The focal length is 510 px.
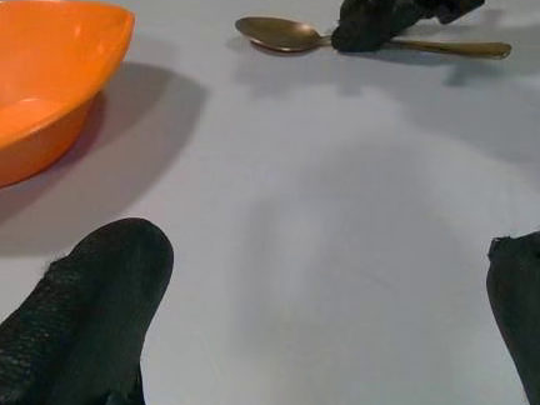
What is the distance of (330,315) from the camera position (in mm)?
211

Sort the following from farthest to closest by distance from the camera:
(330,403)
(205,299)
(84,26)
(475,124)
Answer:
(84,26) > (475,124) > (205,299) > (330,403)

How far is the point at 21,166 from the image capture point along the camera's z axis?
0.284 m

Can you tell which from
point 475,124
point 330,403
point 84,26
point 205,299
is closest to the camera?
point 330,403

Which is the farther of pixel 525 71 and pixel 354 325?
pixel 525 71

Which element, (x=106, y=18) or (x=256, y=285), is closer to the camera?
(x=256, y=285)

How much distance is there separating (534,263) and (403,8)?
0.803ft

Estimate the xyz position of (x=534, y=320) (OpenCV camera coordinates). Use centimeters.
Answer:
(4.4, 2.0, 8.3)

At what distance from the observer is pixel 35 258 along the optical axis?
0.261 metres

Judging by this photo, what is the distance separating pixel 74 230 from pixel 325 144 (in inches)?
5.67

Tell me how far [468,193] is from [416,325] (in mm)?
79

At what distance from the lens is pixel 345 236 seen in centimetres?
23.8

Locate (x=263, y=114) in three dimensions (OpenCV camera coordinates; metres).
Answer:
(-0.004, -0.054, 0.315)

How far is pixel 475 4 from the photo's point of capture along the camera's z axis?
0.906ft

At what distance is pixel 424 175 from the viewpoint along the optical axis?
257mm

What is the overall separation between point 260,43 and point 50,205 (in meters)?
0.182

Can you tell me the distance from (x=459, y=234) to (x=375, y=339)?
0.216ft

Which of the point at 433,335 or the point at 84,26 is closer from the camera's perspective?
the point at 433,335

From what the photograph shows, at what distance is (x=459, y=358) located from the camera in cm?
19.0

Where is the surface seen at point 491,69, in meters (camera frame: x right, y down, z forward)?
(0.137, -0.082, 0.309)

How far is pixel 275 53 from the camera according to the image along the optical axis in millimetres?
362

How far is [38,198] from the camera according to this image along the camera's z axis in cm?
29.3

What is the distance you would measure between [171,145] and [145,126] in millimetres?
30
